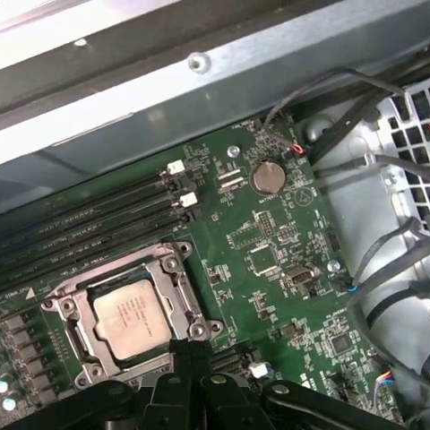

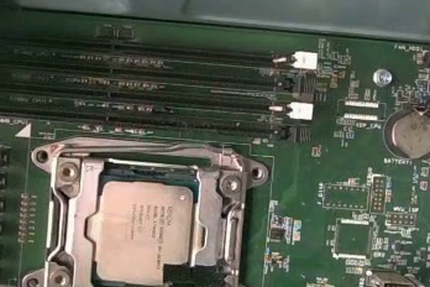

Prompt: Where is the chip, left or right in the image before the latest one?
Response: left

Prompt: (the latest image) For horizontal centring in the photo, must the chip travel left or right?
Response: right

